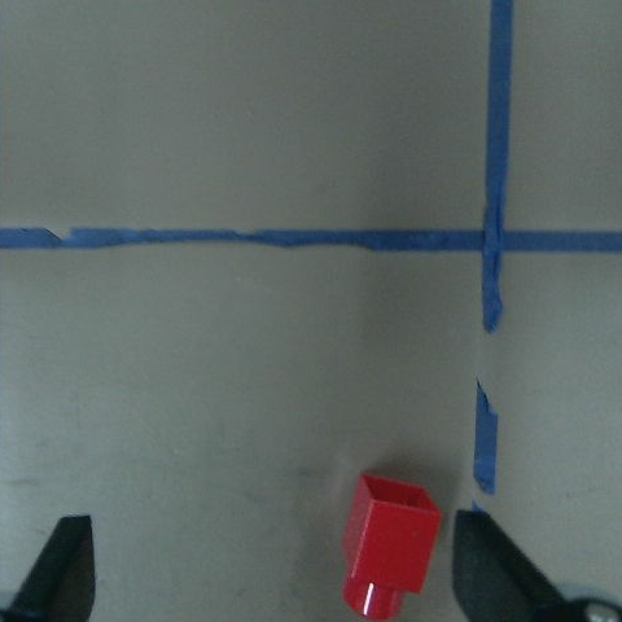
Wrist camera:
Query: How much approach distance remains between the fingertips and the red block seen at [394, 524]?
Result: roughly 0.090 m
Query: How far sideways must you move the gripper to be aligned with the red block seen at [394, 524]?
Result: right by 0.059 m
